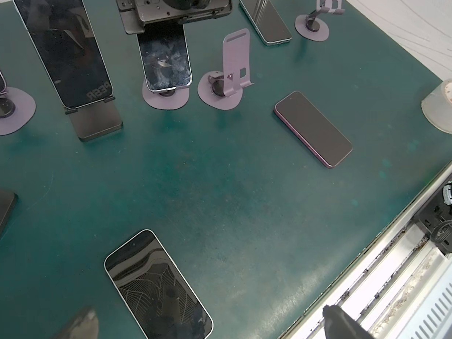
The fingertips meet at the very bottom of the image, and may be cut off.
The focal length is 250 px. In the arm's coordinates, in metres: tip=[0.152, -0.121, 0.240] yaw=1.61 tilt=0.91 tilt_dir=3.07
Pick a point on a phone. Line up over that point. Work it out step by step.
Phone: pixel (164, 305)
Spot straight below the gripper: (181, 312)
Offset right in the image ≈ -0.022 m
Offset up in the image ≈ 0.008 m
Image right, in the arm's axes = (cos(yaw), sin(yaw)) = (cos(1.61), sin(1.61)) = (-0.039, 0.999)
Image up, in the arm's axes = (-sin(yaw), cos(yaw)) = (-0.999, -0.039)
Move = offset right × image right + offset up × image up = -0.022 × (-0.039, 0.999) + 0.008 × (-0.999, -0.039) = (-0.007, -0.022) m
New position = tip + move = (0.152, -0.121) + (-0.007, -0.022) = (0.145, -0.143) m
Length of the move = √((-0.007)² + (-0.022)²) = 0.023 m
Lined up to begin with (within 0.02 m)? 0.023 ≥ 0.02, so no
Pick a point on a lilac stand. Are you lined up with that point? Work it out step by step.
Lilac stand: pixel (157, 101)
Spot straight below the gripper: (181, 312)
Offset right in the image ≈ -0.055 m
Offset up in the image ≈ 0.308 m
Image right, in the arm's axes = (cos(yaw), sin(yaw)) = (cos(1.61), sin(1.61)) = (-0.039, 0.999)
Image up, in the arm's axes = (-sin(yaw), cos(yaw)) = (-0.999, -0.039)
Move = offset right × image right + offset up × image up = -0.055 × (-0.039, 0.999) + 0.308 × (-0.999, -0.039) = (-0.306, -0.067) m
New position = tip + move = (0.152, -0.121) + (-0.306, -0.067) = (-0.154, -0.188) m
Length of the move = √((-0.306)² + (-0.067)²) = 0.313 m
Lined up (within 0.02 m)? 0.313 ≥ 0.02, so no
